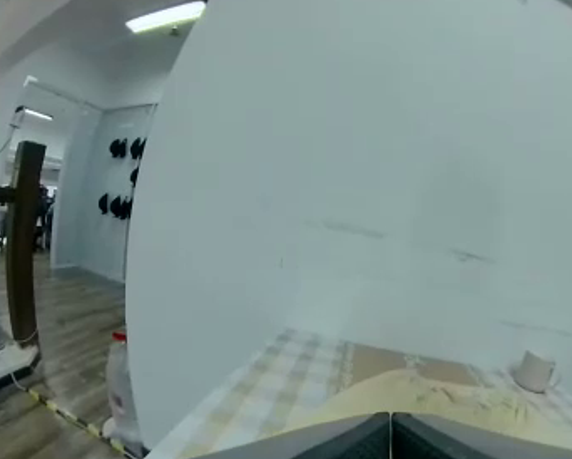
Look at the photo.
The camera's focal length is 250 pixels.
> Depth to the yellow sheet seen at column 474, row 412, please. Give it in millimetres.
272 millimetres
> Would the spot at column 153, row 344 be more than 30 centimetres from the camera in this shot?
yes
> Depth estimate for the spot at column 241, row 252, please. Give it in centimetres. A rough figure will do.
69 centimetres
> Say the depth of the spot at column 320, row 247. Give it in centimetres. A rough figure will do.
62 centimetres
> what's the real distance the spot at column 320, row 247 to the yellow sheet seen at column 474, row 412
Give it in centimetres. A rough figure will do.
50 centimetres
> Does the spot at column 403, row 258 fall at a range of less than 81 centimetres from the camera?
yes
